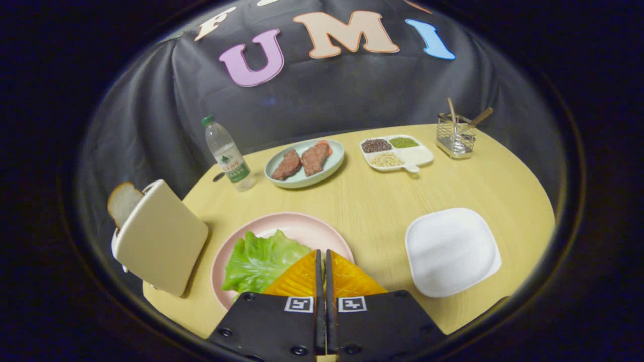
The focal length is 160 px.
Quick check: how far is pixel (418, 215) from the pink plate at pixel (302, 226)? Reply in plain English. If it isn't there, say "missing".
About 19.4cm.
